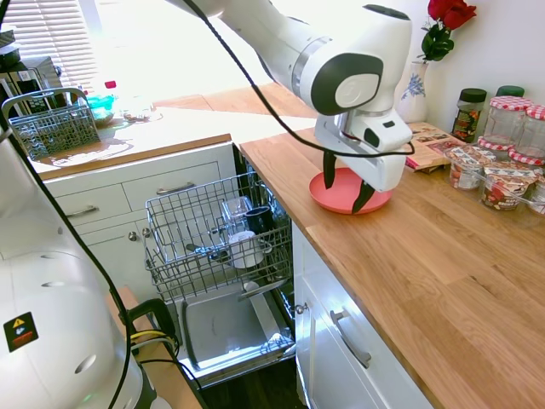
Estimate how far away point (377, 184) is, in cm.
55.0
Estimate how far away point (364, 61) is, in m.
0.42
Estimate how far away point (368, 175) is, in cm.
56.3
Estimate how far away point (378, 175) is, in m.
0.54
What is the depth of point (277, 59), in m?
0.48
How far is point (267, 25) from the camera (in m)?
0.45
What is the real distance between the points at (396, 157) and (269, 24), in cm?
27.0
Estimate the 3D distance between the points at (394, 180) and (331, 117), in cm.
16.1
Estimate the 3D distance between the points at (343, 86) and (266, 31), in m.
0.14
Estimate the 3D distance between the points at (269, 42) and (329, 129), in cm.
20.4
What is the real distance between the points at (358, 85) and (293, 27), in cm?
13.3
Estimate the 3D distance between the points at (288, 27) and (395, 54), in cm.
15.5
